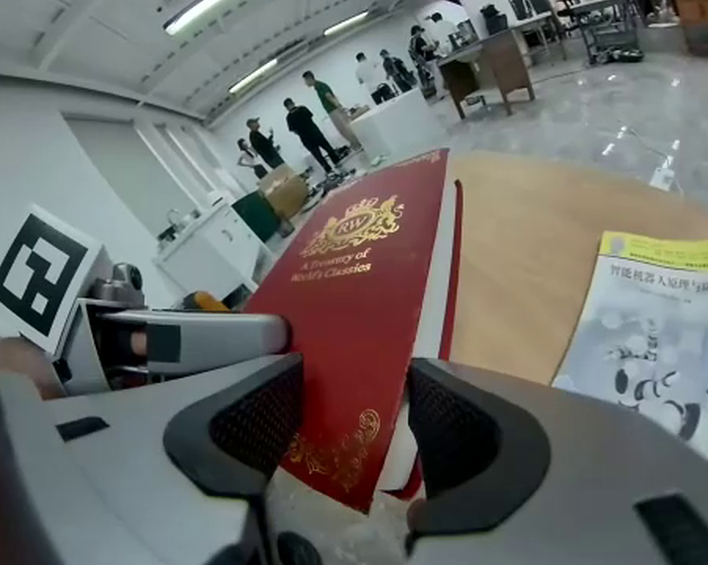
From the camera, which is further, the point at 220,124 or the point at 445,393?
the point at 220,124

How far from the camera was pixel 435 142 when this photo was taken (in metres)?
2.266

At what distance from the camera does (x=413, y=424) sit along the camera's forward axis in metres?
0.102

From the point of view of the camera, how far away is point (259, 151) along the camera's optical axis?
3.471 m

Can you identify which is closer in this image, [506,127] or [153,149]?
[506,127]

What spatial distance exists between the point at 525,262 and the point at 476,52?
247.3cm

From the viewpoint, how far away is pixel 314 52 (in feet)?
11.151

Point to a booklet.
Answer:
(652, 331)

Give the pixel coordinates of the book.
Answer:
[361,325]

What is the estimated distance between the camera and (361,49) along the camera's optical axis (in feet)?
11.277

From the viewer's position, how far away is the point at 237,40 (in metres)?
2.321

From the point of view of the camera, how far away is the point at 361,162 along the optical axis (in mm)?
3225

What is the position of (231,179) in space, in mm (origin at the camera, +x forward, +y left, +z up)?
(3957, 2365, 1898)

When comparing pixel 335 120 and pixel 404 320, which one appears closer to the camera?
pixel 404 320

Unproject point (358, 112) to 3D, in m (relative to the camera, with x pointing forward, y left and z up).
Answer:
(3.616, -0.085, 3.065)

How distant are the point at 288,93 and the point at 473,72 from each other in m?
3.642

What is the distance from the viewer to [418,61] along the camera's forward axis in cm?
332.6

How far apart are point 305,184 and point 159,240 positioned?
2100 millimetres

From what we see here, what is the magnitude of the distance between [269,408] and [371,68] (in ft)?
16.243
